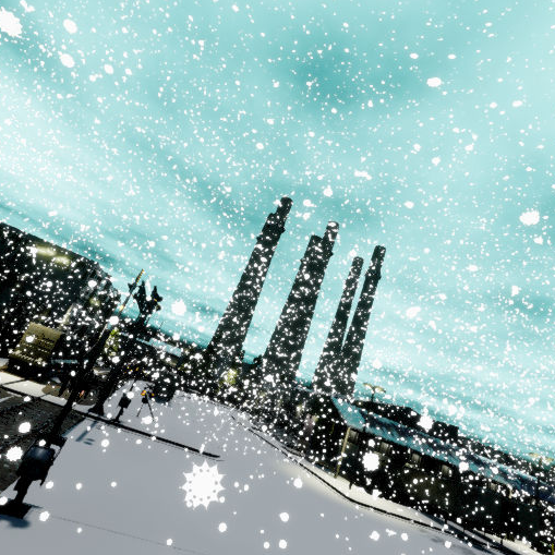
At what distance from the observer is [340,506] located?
25742 mm

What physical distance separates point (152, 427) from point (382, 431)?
87.1ft

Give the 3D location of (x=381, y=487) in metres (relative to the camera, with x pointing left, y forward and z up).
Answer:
(-12.40, 41.50, -25.20)

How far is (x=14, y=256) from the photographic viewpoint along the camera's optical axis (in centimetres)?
5440

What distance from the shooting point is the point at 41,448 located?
377 inches

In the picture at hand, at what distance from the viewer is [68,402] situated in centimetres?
1027

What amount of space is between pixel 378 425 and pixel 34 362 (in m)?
36.4

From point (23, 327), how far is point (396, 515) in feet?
161

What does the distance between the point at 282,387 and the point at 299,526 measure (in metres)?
43.2

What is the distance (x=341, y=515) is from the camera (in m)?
23.3

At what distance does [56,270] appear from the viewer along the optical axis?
56287 mm

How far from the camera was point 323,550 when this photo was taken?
1572cm

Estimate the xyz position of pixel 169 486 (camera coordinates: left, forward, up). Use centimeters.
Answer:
(507, 1649, -991)

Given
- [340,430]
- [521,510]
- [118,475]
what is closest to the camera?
[118,475]

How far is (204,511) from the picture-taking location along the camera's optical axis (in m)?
15.0

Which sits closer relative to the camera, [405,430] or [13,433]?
[13,433]

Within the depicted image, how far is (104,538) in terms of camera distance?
9.69m

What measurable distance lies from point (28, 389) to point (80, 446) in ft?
33.6

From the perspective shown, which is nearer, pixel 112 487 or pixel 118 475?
pixel 112 487

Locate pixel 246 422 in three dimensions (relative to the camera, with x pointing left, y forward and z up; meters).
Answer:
(5.54, 64.15, -26.81)

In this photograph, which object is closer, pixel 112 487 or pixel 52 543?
pixel 52 543

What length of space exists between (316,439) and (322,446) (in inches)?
47.0

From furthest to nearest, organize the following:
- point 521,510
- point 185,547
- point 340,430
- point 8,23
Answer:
point 340,430
point 521,510
point 185,547
point 8,23
